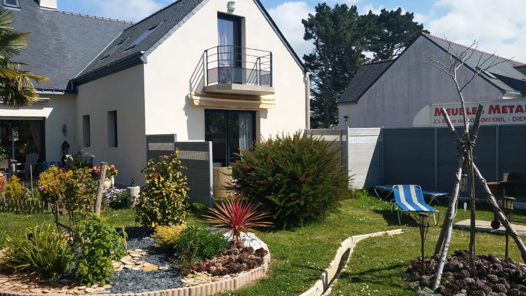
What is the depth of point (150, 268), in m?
6.24
